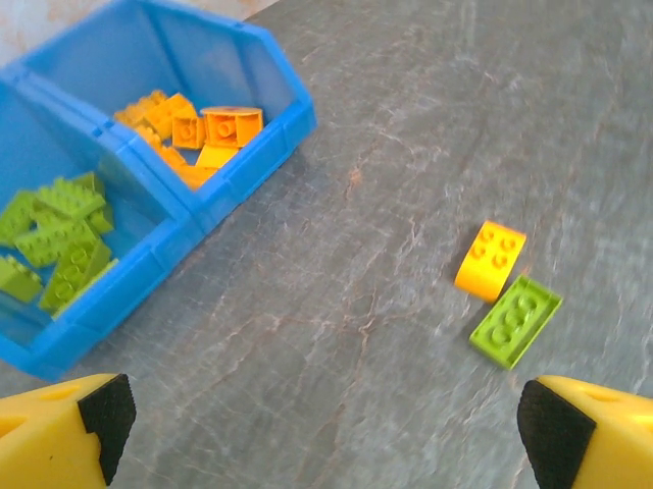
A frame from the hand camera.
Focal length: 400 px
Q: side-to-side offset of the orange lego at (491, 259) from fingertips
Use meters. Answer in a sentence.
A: Measured left/right from the fingertips, the orange lego at (491, 259) sits 0.120 m right.
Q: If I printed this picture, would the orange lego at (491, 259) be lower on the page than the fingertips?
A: No.
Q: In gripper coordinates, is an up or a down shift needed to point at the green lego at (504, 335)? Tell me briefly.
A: It's down in the gripper's frame.
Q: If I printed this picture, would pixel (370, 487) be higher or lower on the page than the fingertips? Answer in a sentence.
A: In the picture, pixel (370, 487) appears lower than the fingertips.
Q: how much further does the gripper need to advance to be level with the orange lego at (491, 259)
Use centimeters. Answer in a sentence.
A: Counting only the direction the gripper points, the orange lego at (491, 259) is ahead of the jaw tips by 19.2 cm.
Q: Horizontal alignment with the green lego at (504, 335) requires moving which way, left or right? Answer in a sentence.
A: For alignment with the green lego at (504, 335), the direction of travel is right.
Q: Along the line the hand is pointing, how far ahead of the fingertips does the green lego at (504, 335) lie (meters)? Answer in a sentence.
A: To be level with the green lego at (504, 335), the gripper must still advance 0.150 m.
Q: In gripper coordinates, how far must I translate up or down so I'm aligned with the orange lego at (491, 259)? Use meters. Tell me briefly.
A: Move the gripper 0.065 m down.
